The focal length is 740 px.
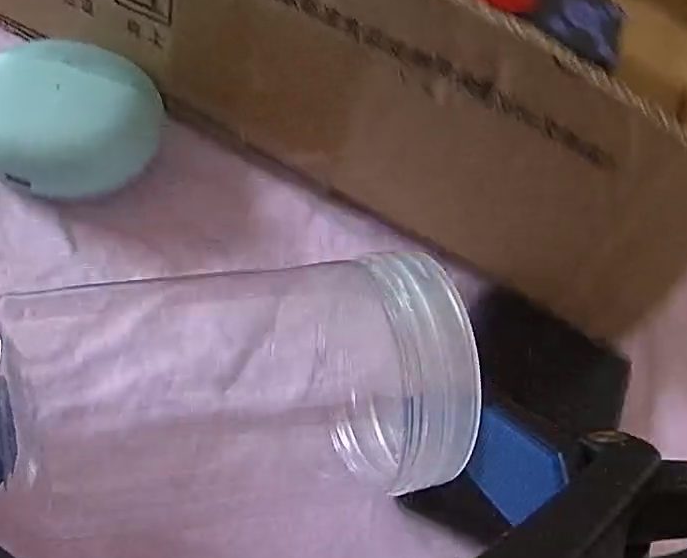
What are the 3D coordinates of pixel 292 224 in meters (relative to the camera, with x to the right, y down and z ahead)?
(-0.014, -0.015, 0.210)

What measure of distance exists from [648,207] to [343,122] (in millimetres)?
80

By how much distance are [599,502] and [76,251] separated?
0.15 m

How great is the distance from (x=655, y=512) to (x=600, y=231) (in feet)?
0.34

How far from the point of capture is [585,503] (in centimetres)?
8.0

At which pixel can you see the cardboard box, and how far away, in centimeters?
(371,93), 17.8 centimeters

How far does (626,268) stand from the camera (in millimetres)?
180

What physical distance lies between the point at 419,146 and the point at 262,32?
49mm

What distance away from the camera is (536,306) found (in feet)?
0.67

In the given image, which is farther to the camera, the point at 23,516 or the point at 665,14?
the point at 665,14

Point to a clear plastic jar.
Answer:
(231, 353)

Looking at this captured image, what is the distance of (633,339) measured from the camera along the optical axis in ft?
0.71

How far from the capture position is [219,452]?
12.9 cm

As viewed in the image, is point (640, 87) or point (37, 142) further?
point (640, 87)

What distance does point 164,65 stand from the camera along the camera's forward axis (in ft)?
0.67

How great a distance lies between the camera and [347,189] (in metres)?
0.21

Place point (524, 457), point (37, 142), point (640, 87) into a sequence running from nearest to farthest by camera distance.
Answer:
point (524, 457)
point (37, 142)
point (640, 87)

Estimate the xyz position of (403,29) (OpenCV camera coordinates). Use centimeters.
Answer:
(1.4, -5.5, 16.0)

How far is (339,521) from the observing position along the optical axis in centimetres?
16.9
